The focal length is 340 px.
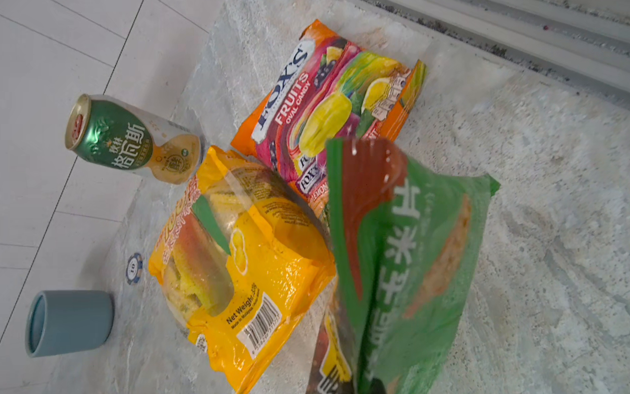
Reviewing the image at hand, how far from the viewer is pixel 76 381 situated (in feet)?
1.828

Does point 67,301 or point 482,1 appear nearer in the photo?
point 482,1

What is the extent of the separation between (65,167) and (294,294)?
0.433m

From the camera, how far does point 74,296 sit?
49.4cm

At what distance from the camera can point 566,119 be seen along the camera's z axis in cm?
17.6

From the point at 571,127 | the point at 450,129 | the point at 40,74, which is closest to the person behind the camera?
the point at 571,127

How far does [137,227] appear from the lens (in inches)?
20.28

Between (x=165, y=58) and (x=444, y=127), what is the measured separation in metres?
0.421

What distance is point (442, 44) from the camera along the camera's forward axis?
24.0cm

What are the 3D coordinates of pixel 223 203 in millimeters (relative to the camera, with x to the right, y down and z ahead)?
(-70, 5, 281)

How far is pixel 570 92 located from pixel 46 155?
1.908 feet

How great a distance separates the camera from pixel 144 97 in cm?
51.4

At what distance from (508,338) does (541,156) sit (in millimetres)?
100

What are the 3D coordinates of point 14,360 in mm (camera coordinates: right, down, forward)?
(-481, 248, 616)

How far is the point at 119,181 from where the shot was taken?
0.555m

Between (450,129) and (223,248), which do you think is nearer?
(450,129)

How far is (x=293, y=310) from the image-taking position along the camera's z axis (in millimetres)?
237

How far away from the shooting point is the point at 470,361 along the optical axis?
18.8cm

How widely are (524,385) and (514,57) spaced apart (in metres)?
0.202

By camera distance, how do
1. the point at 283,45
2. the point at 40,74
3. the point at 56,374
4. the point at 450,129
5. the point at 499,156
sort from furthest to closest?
the point at 56,374 > the point at 40,74 > the point at 283,45 > the point at 450,129 > the point at 499,156

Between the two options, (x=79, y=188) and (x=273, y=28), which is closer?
(x=273, y=28)

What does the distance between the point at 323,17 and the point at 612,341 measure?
0.328 metres

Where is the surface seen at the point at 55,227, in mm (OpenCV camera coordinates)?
(-366, 41, 545)
